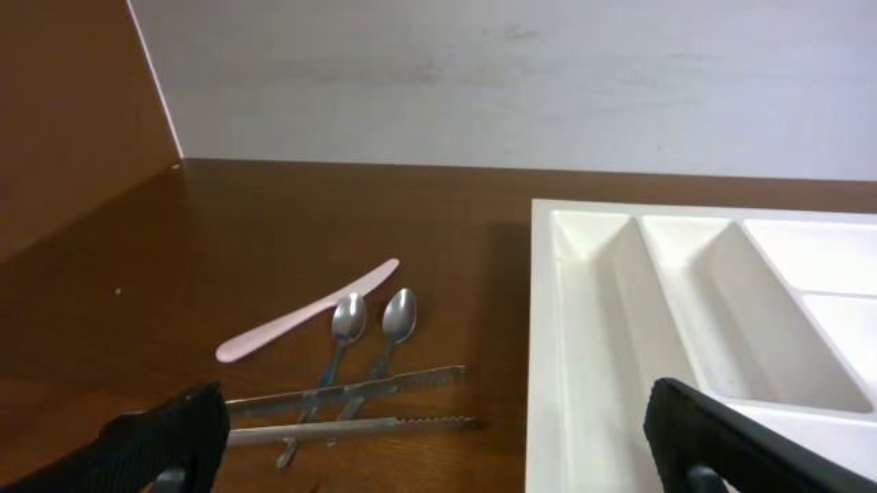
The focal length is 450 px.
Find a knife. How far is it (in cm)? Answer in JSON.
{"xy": [239, 347], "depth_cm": 34.5}
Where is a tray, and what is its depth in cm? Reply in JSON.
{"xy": [717, 299], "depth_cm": 37.5}
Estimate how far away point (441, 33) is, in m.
0.535
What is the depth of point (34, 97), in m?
0.497
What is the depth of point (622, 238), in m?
0.404
